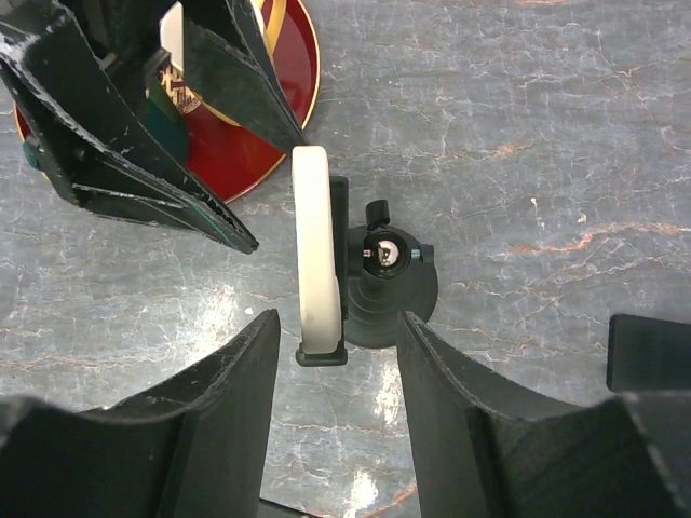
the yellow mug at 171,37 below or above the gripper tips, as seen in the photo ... above
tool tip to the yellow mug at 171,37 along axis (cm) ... 14.6
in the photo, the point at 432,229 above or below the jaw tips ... above
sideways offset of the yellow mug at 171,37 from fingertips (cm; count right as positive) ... -8.6
